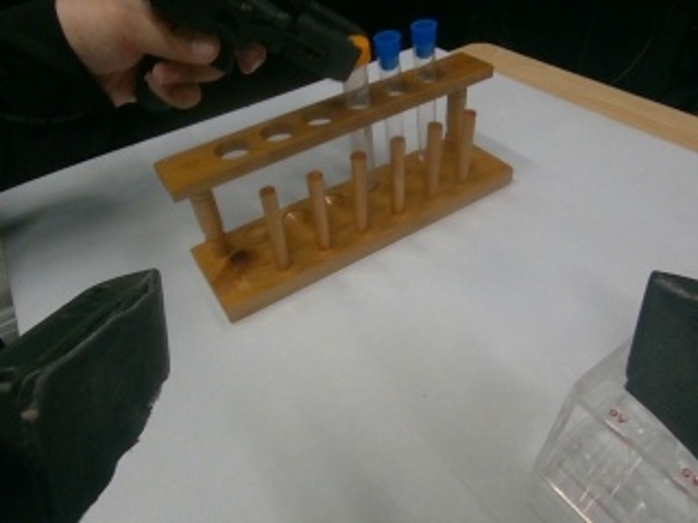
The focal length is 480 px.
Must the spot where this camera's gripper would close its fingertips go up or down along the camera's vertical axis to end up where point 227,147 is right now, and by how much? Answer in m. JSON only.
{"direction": "up", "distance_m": 0.076}

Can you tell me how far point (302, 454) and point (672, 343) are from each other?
0.19 m

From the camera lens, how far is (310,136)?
0.942 feet

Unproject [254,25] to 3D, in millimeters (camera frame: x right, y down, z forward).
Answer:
(-50, -124, 247)

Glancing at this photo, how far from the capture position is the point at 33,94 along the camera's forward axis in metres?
0.29

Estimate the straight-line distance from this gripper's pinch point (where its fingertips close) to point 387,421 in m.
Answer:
0.15

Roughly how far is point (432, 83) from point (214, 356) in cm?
22.8

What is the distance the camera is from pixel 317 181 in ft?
0.90

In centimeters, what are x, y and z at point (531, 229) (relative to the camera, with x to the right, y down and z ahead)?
(12.9, -2.2, 33.5)

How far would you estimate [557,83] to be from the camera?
535mm

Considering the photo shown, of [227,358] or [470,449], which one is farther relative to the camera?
[227,358]

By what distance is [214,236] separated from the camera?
1.002 feet

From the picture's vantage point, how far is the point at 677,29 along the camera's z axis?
1282 millimetres

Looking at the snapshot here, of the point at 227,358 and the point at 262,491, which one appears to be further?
the point at 227,358

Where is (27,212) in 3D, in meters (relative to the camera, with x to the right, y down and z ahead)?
(-0.276, -0.042, 0.403)

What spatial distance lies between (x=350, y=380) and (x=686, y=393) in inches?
7.73

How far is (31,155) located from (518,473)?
0.36 metres

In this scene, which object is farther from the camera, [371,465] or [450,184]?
[450,184]

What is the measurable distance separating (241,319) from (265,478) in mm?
102

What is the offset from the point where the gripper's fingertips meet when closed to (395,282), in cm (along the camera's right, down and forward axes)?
(2.2, 0.7, 19.7)

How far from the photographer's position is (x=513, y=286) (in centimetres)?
29.9

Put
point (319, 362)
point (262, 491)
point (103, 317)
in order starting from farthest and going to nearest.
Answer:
1. point (319, 362)
2. point (262, 491)
3. point (103, 317)

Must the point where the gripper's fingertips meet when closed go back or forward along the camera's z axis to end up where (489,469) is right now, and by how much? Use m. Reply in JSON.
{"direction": "forward", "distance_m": 0.106}

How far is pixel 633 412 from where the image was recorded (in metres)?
0.16

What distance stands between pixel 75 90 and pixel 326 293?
203 mm

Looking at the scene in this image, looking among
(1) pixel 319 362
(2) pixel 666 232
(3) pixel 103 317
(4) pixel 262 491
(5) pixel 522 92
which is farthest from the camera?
(5) pixel 522 92

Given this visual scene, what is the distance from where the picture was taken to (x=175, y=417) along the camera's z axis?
0.824 ft
